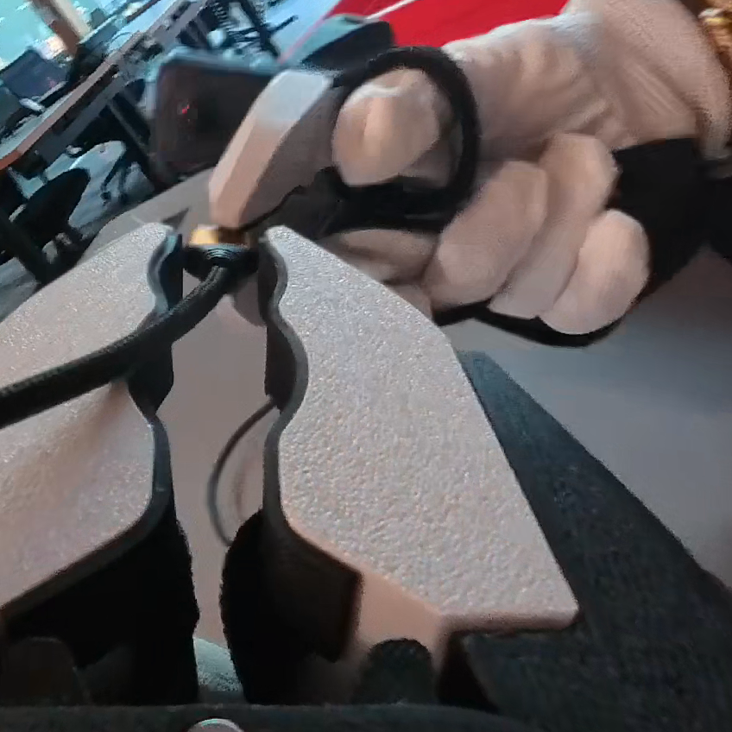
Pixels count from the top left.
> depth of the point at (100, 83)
Roughly 103in.
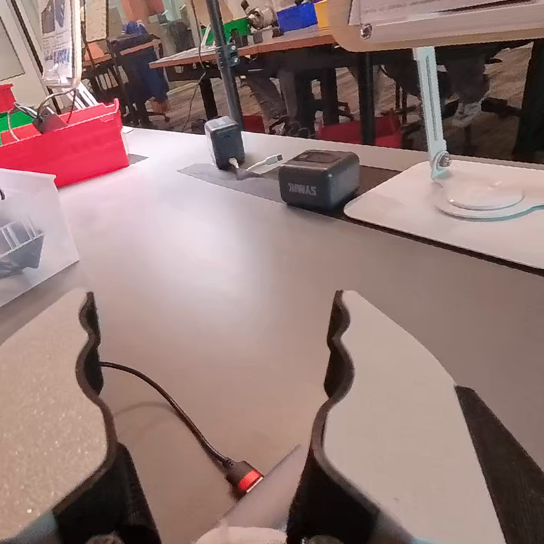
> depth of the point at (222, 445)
Roughly 10in.
